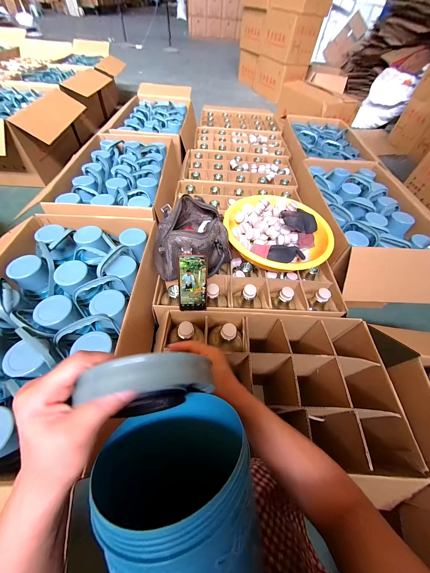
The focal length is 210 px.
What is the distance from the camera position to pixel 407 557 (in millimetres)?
205

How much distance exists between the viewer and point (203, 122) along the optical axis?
5.079 feet

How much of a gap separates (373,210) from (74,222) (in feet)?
3.90

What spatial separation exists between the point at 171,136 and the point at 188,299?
1051 millimetres

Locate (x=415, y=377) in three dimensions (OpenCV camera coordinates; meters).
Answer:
(0.467, 0.212, 0.489)

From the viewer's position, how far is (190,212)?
0.69m

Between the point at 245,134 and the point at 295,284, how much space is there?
1.26 metres

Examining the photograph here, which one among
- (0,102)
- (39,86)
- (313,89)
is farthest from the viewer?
(313,89)

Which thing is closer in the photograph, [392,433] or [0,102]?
[392,433]

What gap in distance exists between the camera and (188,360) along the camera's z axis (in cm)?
20.9

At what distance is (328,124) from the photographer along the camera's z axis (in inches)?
57.21

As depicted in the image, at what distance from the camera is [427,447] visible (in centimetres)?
44.0

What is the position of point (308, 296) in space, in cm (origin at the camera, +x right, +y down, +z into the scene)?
(32.0, 3.4, 71.8)

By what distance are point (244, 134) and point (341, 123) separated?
2.425 feet

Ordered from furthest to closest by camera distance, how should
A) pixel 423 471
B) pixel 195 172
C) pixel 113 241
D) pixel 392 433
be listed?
pixel 195 172
pixel 113 241
pixel 392 433
pixel 423 471

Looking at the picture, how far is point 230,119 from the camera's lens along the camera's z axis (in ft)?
5.04

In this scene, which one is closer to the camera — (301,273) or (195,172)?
(301,273)

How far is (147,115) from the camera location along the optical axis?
1.35 m

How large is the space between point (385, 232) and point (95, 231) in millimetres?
1043

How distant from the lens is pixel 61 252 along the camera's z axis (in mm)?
716

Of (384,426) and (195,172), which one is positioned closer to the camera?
(384,426)

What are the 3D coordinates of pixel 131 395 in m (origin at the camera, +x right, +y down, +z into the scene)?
(-0.068, 0.089, 0.170)

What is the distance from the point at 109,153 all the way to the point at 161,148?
26.5 cm
